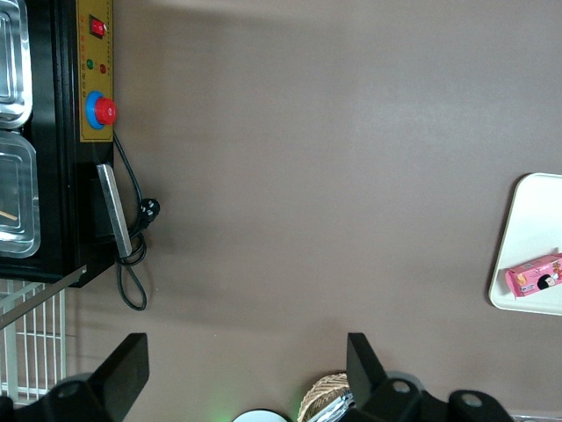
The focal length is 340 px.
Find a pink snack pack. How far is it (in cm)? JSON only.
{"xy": [537, 274], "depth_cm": 59.0}
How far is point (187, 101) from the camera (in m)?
0.58
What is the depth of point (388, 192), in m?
0.60
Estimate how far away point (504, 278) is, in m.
0.63
